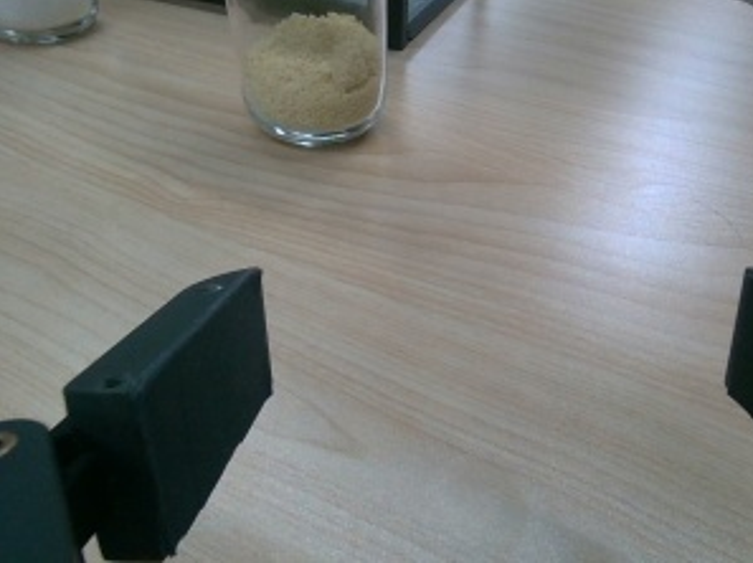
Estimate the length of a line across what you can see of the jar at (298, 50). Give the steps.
Physical size ≈ 5.6 cm
Edge pixels: (237, 50), (384, 50)
Size in the image = 384 − 237 = 147 px
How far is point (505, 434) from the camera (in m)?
0.142
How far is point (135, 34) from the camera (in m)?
0.300
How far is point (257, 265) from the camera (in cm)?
17.9
